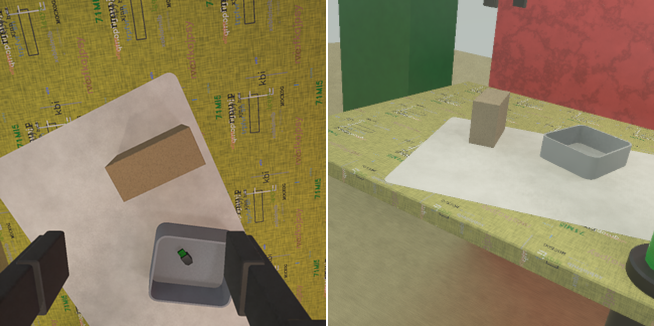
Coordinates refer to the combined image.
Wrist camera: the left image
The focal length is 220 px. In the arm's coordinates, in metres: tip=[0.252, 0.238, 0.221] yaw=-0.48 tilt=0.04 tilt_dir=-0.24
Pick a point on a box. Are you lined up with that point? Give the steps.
Box: at (155, 163)
Going straight down, the gripper lands at: (152, 170)
Error right in the picture: about 0.004 m
Error up in the picture: about 0.010 m
Picture right, in the arm's axes = (cos(yaw), sin(yaw)) = (cos(-0.48), sin(-0.48)) = (0.887, -0.462)
Picture up, in the arm's axes = (-sin(yaw), cos(yaw)) = (0.462, 0.887)
Move = error right * picture right + error up * picture up = 0.004 * (0.887, -0.462) + 0.010 * (0.462, 0.887) = (0.008, 0.007) m
New position = tip + move = (0.252, 0.238) + (0.008, 0.007) = (0.260, 0.245) m
Distance to move = sqrt(0.008^2 + 0.007^2) = 0.011 m
Lined up (within 0.02 m)? 0.011 < 0.02, so yes
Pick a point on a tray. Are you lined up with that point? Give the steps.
Tray: at (193, 277)
Going straight down, the gripper lands at: (152, 170)
Error right in the picture: about 0.071 m
Error up in the picture: about -0.234 m
Picture right, in the arm's axes = (cos(yaw), sin(yaw)) = (cos(-0.48), sin(-0.48)) = (0.887, -0.462)
Picture up, in the arm's axes = (-sin(yaw), cos(yaw)) = (0.462, 0.887)
Move = error right * picture right + error up * picture up = 0.071 * (0.887, -0.462) + (-0.234) * (0.462, 0.887) = (-0.045, -0.240) m
New position = tip + move = (0.252, 0.238) + (-0.045, -0.240) = (0.207, -0.002) m
Distance to move = sqrt((-0.045)^2 + (-0.240)^2) = 0.244 m
Lined up (within 0.02 m)? 0.244 >= 0.02, so no
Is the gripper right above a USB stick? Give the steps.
USB stick: at (185, 257)
Going straight down, the gripper lands at: (152, 170)
Error right in the picture: about 0.054 m
Error up in the picture: about -0.182 m
Picture right, in the arm's axes = (cos(yaw), sin(yaw)) = (cos(-0.48), sin(-0.48)) = (0.887, -0.462)
Picture up, in the arm's axes = (-sin(yaw), cos(yaw)) = (0.462, 0.887)
Move = error right * picture right + error up * picture up = 0.054 * (0.887, -0.462) + (-0.182) * (0.462, 0.887) = (-0.036, -0.186) m
New position = tip + move = (0.252, 0.238) + (-0.036, -0.186) = (0.216, 0.052) m
Distance to move = sqrt((-0.036)^2 + (-0.186)^2) = 0.189 m
Lined up (within 0.02 m)? 0.189 >= 0.02, so no
